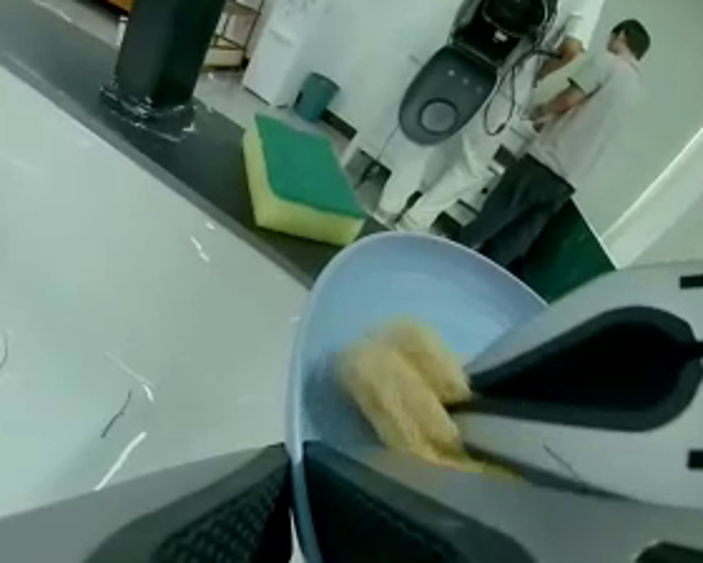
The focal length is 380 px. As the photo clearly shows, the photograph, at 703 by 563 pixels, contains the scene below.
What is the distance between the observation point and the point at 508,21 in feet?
4.179

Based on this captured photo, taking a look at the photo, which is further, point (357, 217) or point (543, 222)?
point (543, 222)

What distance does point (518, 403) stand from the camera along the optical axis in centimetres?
13.3

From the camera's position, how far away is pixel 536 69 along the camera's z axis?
4.576 ft

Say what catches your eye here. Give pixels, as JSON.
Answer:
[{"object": "blue plate", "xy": [423, 295]}]

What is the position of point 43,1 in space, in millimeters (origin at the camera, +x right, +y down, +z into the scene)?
(-1987, -1898, 1630)

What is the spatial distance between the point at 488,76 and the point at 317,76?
1.310 metres

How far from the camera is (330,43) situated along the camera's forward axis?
225.2cm

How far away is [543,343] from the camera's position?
0.451ft

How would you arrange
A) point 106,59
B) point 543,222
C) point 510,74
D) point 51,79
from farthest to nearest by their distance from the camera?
1. point 543,222
2. point 510,74
3. point 106,59
4. point 51,79

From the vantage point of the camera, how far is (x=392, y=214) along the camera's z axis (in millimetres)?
2001

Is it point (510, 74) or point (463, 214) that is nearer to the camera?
point (510, 74)

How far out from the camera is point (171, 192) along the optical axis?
0.193 meters

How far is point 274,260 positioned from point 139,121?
12.5 cm

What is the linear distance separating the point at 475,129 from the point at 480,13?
50.9cm

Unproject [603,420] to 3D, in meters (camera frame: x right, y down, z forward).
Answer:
(0.080, 0.043, 0.108)

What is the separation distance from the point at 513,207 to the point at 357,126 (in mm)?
1214

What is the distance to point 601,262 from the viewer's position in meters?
1.864
